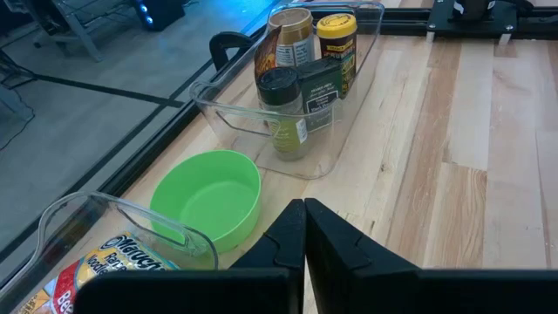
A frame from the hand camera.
Question: The green bowl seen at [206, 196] right of the gripper?
Answer: nope

Question: If the end effector wanted to touch the packet seen at [123, 254], how should it shift along each of its own axes, in mm?
Answer: The arm brings its fingertips to the packet seen at [123, 254] by translating the gripper 128 mm to the left, 82 mm down and 76 mm forward.

Question: Tell me the distance from the viewpoint to the green bowl. Answer in mm.
Answer: The green bowl lies at roughly 342 mm from the camera.

